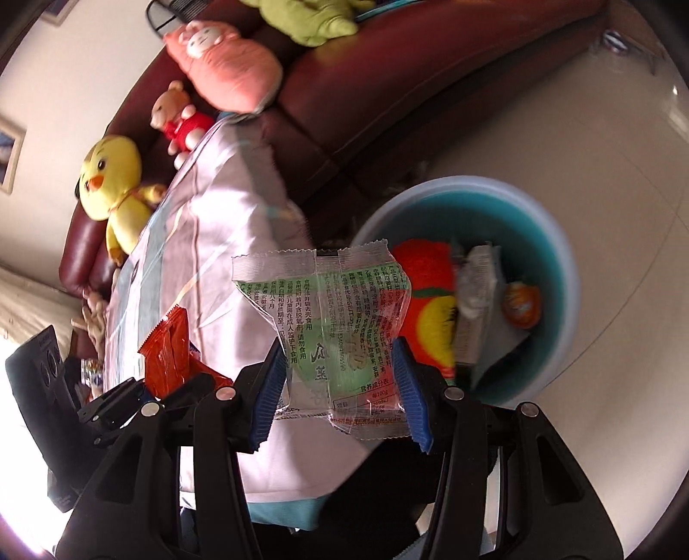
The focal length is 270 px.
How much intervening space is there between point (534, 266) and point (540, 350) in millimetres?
98

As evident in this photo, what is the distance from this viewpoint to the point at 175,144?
0.744 meters

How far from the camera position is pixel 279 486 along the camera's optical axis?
0.550 feet

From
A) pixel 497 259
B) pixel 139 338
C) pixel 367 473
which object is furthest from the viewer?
pixel 139 338

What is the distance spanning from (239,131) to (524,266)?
52.2cm

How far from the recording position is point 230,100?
60.3 centimetres

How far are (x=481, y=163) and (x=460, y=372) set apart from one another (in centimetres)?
67.2

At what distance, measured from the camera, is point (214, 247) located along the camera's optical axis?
334 mm

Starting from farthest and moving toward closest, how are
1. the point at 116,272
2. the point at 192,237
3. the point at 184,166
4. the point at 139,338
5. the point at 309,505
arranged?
the point at 116,272, the point at 184,166, the point at 139,338, the point at 192,237, the point at 309,505

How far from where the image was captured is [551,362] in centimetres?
14.8

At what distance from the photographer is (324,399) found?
0.103 m

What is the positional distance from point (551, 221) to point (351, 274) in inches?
7.60

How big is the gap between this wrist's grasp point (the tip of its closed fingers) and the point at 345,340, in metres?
0.028

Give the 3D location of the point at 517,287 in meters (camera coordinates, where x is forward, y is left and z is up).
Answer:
(0.273, -0.216, -0.011)

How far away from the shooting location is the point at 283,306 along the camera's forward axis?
108mm

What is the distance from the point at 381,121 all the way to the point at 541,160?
1.670 feet

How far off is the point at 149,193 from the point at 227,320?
2.697 feet

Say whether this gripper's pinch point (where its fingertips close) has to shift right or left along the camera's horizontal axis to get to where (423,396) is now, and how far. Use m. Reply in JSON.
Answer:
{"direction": "right", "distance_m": 0.025}

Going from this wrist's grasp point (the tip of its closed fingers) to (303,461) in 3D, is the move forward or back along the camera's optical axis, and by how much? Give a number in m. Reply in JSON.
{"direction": "forward", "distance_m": 0.042}

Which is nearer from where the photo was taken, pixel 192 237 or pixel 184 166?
pixel 192 237

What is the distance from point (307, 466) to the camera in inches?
6.66

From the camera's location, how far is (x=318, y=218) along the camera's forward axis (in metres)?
0.676

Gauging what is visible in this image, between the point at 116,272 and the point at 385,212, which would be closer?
the point at 385,212

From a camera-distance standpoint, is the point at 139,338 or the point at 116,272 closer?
the point at 139,338

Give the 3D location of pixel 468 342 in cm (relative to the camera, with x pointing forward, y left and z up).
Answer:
(23.2, -12.4, -6.3)

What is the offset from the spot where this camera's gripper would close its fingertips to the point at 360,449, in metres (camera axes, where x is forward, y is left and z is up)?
(0.063, -0.016, -0.110)

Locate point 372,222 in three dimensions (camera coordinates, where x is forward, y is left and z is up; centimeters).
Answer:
(27.9, -3.4, 6.0)
